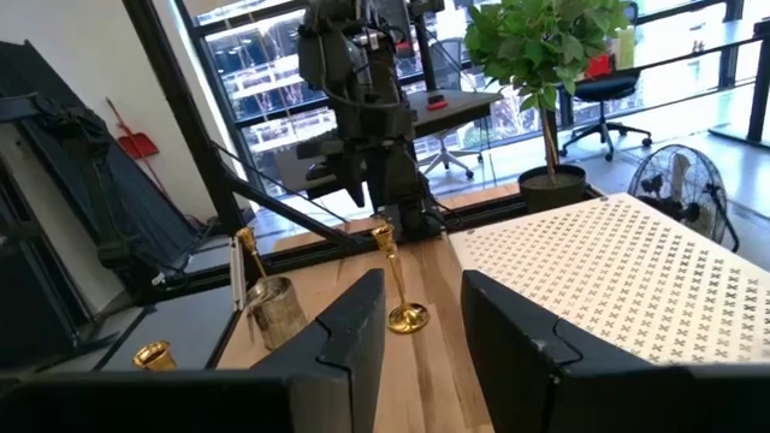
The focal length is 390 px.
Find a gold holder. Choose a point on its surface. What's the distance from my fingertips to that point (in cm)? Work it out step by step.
Where the fingertips would meet: at (430, 283), depth ~ 10.9 cm
Gold holder: at (153, 360), depth ~ 35.0 cm
Ahead = object depth - fingertip depth = 35.0 - 10.9 = 24.1 cm
Right of the fingertips ~ -22.7 cm
Down from the fingertips ~ 11.1 cm
Straight-line distance = sqrt(ahead**2 + right**2 + down**2) = sqrt(24.1**2 + (-22.7)**2 + 11.1**2) = 34.9 cm
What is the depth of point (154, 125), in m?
3.58
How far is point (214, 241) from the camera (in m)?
3.73
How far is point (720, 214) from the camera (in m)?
1.68
